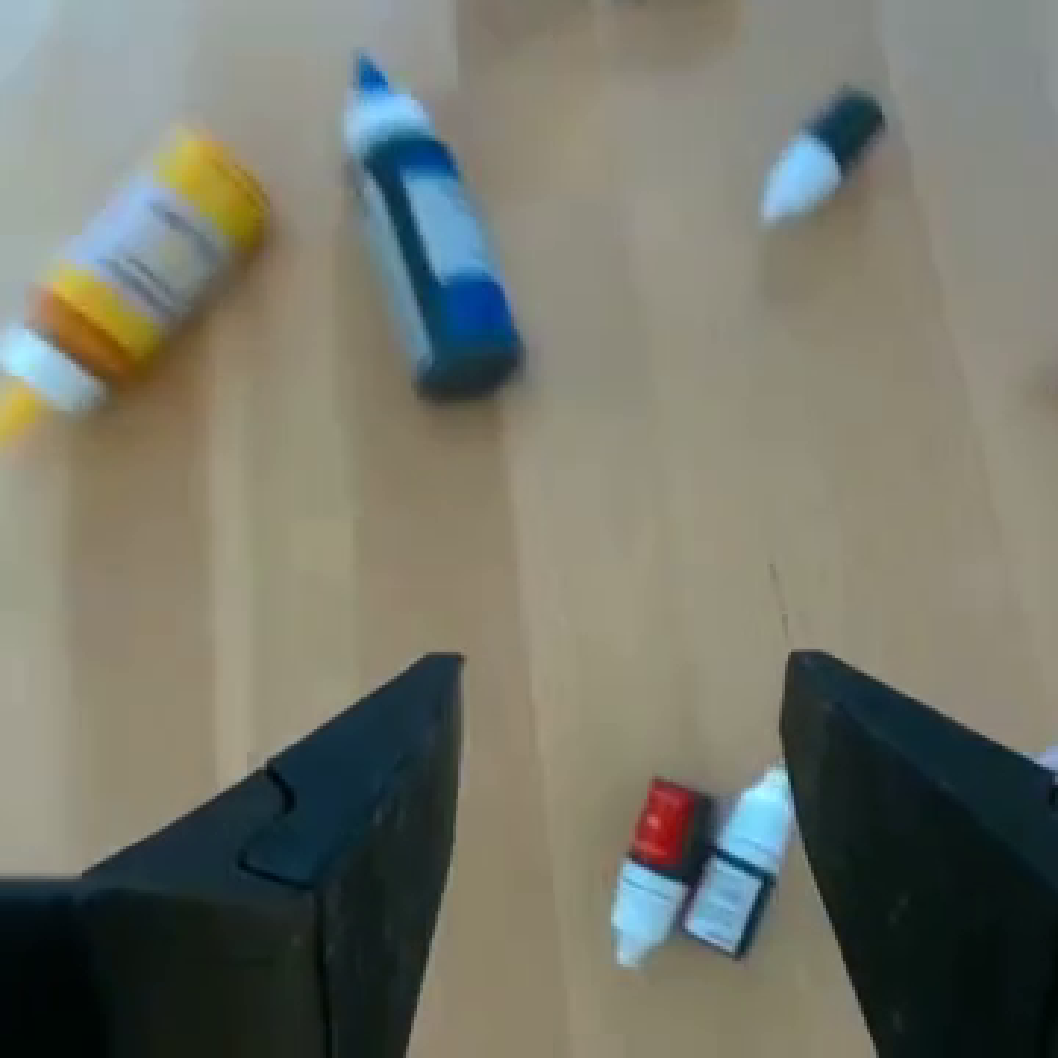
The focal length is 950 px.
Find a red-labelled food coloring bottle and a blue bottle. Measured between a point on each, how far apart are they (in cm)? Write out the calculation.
Red-labelled food coloring bottle: at (665, 856), depth ≈ 24.5 cm
Blue bottle: at (430, 251), depth ≈ 27.9 cm
Difference in the image plane ≈ 17.8 cm
Depth difference = 27.9 − 24.5 = 3.4 cm
Total distance = √(difference in the image plane² + depth difference²) = √(17.8² + 3.4²) = 18.1 cm
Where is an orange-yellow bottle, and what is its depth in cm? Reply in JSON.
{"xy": [174, 233], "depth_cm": 29.3}
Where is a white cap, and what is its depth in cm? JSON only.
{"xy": [24, 354], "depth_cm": 28.7}
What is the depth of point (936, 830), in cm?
7.4
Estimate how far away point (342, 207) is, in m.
0.32
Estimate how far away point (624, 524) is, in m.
0.29
